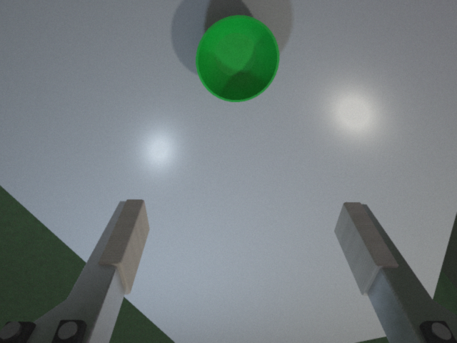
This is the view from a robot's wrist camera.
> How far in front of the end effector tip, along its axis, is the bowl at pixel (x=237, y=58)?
Roughly 30.8 cm
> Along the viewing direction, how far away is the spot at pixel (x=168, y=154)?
Roughly 47.3 cm
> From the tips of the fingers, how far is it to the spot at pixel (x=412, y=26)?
Roughly 40.7 cm
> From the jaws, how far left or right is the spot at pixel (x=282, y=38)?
6.8 cm to the right
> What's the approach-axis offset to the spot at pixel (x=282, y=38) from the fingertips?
Roughly 31.4 cm
